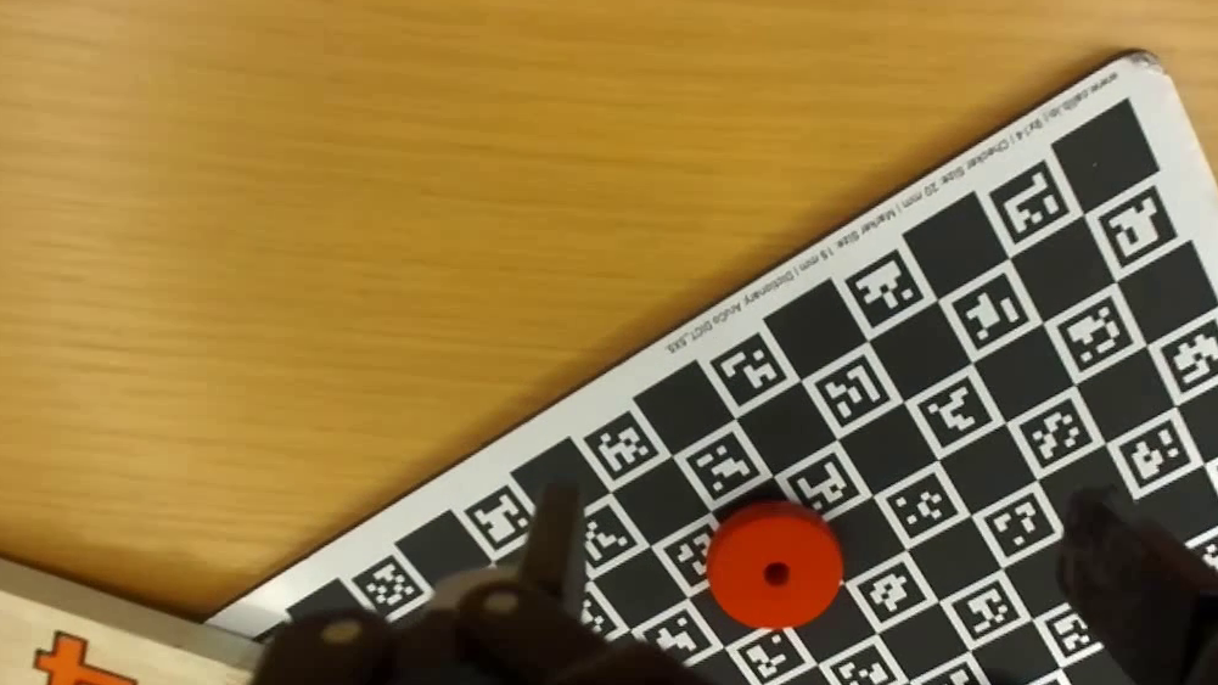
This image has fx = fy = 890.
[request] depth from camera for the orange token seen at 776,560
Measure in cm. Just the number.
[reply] 24.1
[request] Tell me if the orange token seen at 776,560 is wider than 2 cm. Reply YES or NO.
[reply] YES
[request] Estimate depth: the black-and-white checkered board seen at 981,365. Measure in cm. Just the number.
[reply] 23.3
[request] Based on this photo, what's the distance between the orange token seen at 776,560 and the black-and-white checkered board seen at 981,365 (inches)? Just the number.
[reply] 2.9
